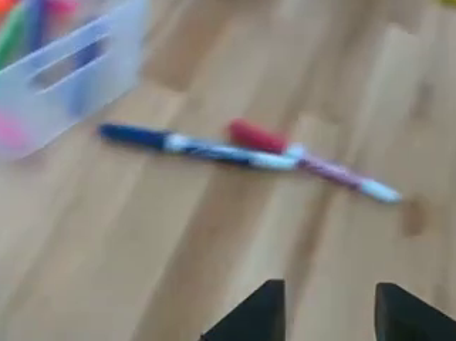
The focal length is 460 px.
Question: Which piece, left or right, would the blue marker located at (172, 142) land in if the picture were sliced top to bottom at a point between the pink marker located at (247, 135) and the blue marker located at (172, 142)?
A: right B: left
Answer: B

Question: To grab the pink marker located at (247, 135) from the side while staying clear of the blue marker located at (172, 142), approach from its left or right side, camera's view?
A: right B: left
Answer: A

